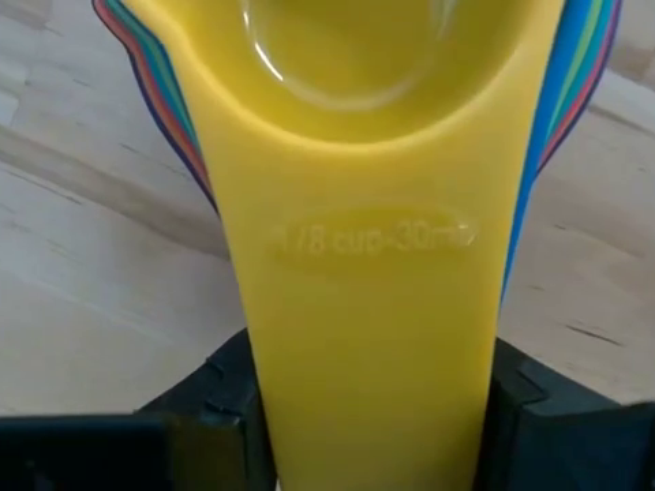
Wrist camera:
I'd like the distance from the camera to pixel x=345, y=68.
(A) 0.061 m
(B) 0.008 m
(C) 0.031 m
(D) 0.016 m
(A)
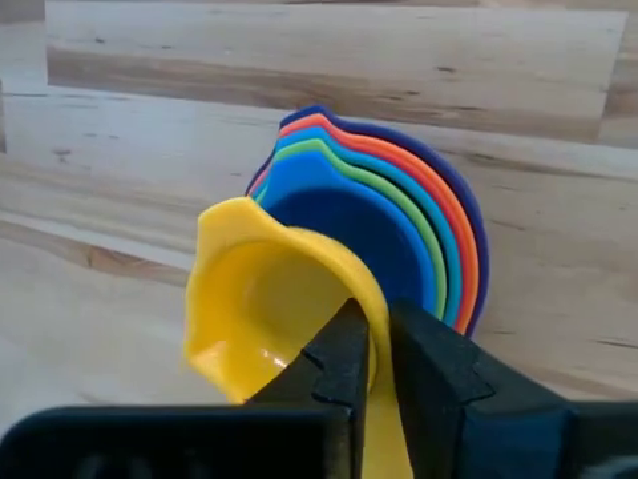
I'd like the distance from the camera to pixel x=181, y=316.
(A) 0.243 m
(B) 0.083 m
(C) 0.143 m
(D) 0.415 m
(A)
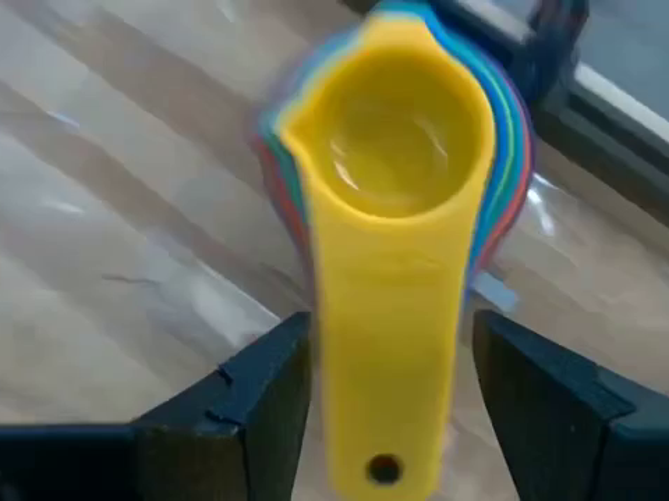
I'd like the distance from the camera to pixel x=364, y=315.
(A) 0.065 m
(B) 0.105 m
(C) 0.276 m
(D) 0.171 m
(B)
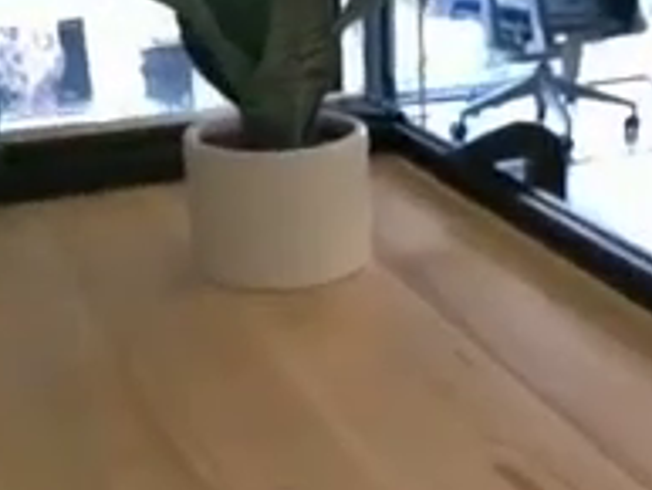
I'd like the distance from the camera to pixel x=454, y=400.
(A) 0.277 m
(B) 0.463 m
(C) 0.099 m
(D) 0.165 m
(B)
